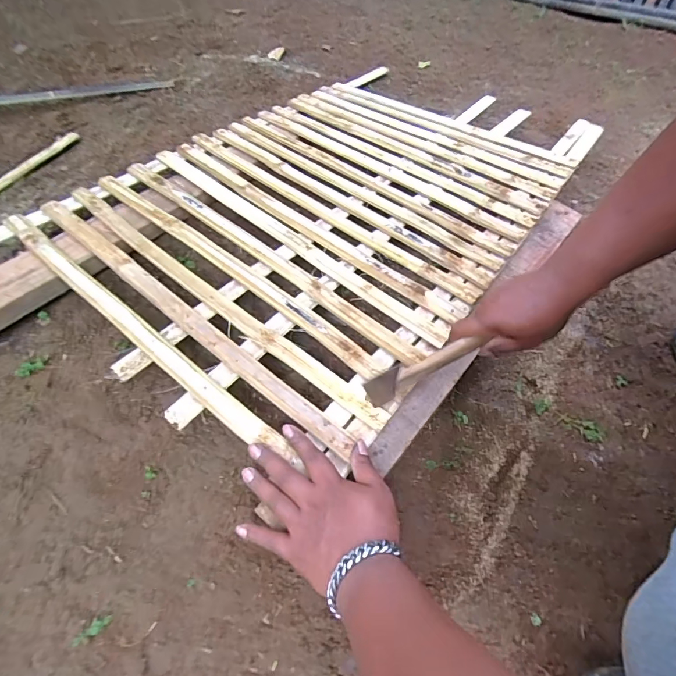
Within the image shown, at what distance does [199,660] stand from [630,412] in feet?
1.921

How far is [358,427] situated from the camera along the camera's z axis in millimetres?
464

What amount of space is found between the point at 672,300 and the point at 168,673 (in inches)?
34.14

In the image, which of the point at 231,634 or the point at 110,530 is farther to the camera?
the point at 110,530

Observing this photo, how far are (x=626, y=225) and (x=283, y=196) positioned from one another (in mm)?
539

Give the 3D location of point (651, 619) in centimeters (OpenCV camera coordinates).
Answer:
(13.6, 12.1, 16.8)

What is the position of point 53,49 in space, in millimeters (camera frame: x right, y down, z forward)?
(-820, -841, 1116)

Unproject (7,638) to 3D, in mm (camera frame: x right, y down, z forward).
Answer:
(-303, 274, 406)

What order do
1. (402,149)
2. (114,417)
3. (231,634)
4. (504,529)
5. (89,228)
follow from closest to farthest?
(231,634) → (504,529) → (114,417) → (89,228) → (402,149)

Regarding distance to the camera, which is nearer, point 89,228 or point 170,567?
point 170,567

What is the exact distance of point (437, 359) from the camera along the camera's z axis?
0.437 m

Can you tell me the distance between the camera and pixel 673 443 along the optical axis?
505mm

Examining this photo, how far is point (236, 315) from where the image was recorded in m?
0.536

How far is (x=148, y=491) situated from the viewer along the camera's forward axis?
0.478m

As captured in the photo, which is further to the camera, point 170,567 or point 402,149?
point 402,149

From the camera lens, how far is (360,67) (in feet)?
3.569

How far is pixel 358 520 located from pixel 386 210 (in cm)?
50.2

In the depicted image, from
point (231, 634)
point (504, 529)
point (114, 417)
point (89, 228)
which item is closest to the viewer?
point (231, 634)

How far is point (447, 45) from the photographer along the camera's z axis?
125.4cm

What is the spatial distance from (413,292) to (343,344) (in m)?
0.136

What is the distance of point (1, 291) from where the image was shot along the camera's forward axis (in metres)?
0.567

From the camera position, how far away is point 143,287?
565 millimetres

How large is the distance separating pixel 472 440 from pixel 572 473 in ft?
0.419
